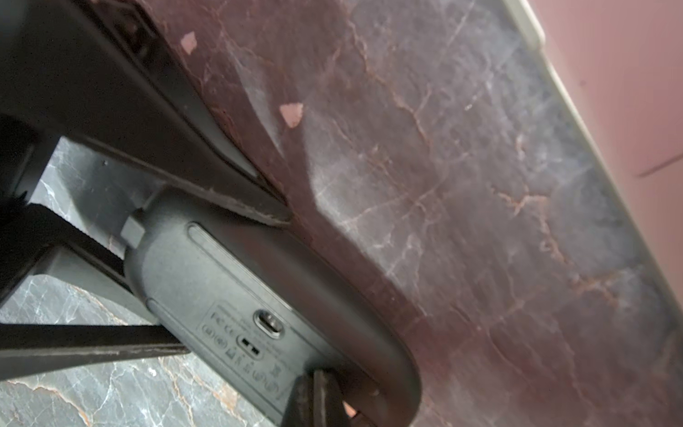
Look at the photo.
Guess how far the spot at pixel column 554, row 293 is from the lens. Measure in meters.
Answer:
0.106
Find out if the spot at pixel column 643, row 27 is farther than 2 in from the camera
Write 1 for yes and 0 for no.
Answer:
1
